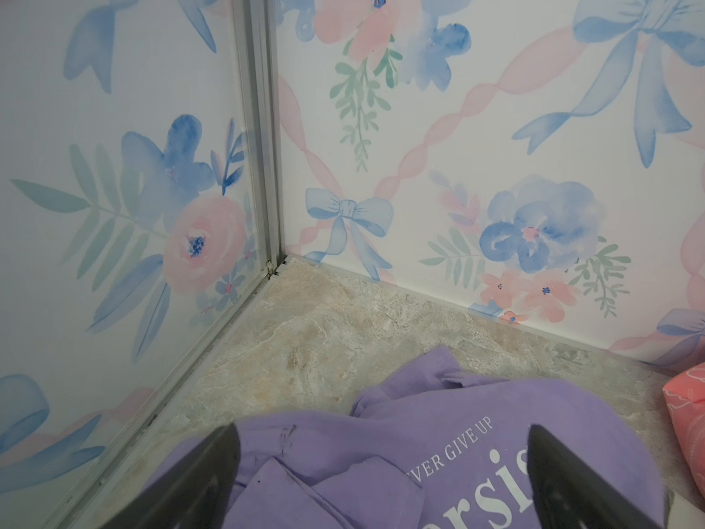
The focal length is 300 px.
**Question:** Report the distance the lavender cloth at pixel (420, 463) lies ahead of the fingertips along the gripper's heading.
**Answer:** The approach depth from the fingertips to the lavender cloth at pixel (420, 463) is about 10.6 cm.

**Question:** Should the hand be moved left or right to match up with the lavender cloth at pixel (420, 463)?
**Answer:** To reach the lavender cloth at pixel (420, 463), the hand has to go right.

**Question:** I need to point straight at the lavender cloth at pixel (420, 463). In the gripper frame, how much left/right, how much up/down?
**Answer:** Aligning the claw with the lavender cloth at pixel (420, 463) in the gripper's own frame takes 3.9 cm to the right and 18.0 cm down.

